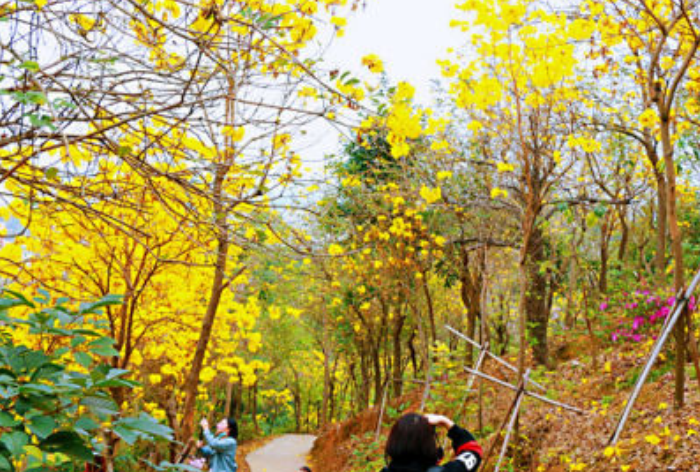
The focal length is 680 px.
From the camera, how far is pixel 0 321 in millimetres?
1764

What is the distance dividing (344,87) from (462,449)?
181 centimetres

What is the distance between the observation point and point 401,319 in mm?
15467

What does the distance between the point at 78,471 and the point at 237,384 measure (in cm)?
2088

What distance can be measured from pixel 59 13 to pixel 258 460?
18.3m

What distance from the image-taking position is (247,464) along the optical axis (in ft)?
57.5

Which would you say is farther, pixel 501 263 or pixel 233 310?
pixel 501 263

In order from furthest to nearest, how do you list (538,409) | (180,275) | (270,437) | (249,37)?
(270,437) > (538,409) > (180,275) > (249,37)

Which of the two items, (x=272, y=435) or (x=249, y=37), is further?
(x=272, y=435)

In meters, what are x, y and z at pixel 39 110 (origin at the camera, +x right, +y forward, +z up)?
(-0.97, 2.07, 0.39)

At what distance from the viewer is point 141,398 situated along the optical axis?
30.0 feet

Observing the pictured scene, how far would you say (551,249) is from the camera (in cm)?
1275

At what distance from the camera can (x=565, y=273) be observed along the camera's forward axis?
14454 mm

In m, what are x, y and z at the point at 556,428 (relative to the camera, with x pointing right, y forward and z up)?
(2.18, 7.24, -2.04)

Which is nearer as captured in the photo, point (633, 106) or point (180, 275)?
point (180, 275)

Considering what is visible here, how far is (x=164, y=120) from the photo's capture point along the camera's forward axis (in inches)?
106

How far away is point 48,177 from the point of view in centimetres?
228

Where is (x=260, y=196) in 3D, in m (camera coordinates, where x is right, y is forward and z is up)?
(-0.42, 3.16, 0.19)

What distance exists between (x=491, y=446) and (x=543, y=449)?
0.70 metres

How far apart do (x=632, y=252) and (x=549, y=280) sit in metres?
2.89

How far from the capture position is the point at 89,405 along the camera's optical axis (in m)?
1.61

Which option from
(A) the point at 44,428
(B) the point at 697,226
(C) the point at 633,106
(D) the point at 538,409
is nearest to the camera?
(A) the point at 44,428

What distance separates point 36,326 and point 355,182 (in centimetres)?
267
